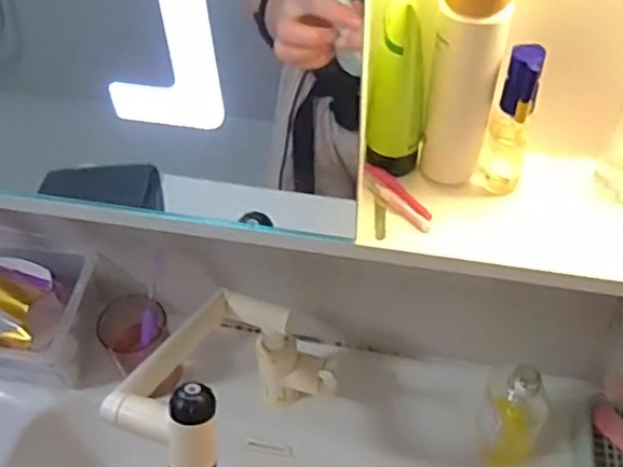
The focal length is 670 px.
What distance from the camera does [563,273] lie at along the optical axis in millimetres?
418

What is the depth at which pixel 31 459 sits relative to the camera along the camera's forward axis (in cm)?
75.3

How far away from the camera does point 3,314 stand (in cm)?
69.0

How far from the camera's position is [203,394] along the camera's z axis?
1.529 ft

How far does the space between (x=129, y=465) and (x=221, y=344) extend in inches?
7.88

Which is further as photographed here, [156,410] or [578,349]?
[578,349]

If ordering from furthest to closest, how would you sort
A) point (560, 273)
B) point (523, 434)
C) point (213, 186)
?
point (213, 186) → point (523, 434) → point (560, 273)

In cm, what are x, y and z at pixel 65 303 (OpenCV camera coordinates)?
(-26.3, 7.6, 71.4)

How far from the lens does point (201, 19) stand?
33.4 centimetres

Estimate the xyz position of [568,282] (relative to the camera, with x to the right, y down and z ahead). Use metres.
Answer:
(0.162, 0.031, 0.419)

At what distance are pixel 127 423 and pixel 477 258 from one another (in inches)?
10.95

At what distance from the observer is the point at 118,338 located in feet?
2.332

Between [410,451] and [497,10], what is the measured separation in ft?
1.676

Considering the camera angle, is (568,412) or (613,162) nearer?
(613,162)

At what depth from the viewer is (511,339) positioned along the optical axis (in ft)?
2.744

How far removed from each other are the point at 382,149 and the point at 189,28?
6.61 inches

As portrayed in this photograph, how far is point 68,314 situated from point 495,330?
511 millimetres

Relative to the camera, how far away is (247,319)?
2.087 ft

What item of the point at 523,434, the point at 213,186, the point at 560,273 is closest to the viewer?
the point at 560,273

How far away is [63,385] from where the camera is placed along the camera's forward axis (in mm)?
732

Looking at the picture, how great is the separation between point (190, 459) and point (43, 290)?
0.310 meters

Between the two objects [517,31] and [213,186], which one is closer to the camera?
[517,31]

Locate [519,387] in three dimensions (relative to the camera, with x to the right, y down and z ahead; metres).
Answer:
(0.189, 0.140, 0.598)
